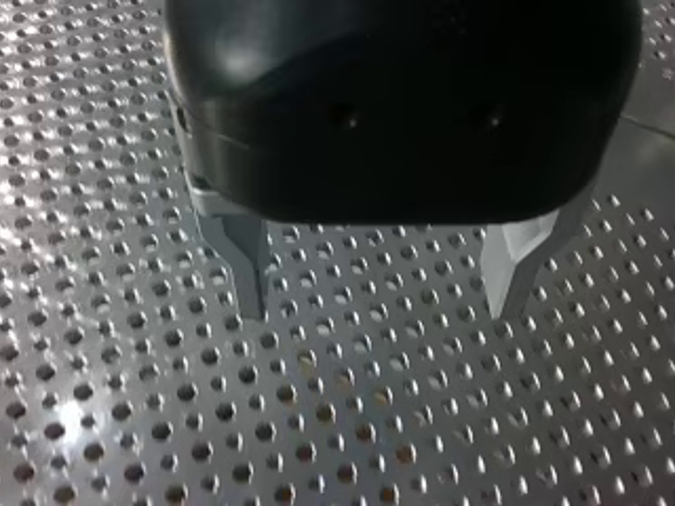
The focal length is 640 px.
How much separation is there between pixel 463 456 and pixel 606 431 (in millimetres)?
71

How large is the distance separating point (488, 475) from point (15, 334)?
0.735ft

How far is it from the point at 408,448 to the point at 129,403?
0.126 meters

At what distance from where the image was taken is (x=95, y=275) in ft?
1.031

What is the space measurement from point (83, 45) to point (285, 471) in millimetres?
283

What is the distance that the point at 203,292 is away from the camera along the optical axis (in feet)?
1.034

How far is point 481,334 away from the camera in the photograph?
12.55 inches

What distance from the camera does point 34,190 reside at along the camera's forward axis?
0.336 m

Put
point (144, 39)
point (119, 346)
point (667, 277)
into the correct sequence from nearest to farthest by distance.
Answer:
point (119, 346) < point (667, 277) < point (144, 39)

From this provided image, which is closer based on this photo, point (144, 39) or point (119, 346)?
point (119, 346)

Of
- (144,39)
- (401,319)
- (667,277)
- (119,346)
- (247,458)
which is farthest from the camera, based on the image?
(144,39)

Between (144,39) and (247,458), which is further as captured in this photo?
(144,39)

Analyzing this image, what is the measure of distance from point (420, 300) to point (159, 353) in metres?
0.130

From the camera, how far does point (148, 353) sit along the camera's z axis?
0.296 m

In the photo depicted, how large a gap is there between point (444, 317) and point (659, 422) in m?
0.111

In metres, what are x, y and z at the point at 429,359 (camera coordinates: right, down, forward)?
(0.044, 0.052, 0.309)

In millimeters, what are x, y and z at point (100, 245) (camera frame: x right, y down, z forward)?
(-120, -4, 323)

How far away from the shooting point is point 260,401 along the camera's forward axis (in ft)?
0.949

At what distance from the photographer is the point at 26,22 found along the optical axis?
0.399 metres

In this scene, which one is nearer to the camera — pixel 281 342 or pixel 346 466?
pixel 346 466

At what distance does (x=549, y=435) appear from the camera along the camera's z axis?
0.968 feet

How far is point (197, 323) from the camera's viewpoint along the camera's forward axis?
306 millimetres

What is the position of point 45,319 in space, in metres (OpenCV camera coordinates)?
(-0.137, 0.031, 0.300)
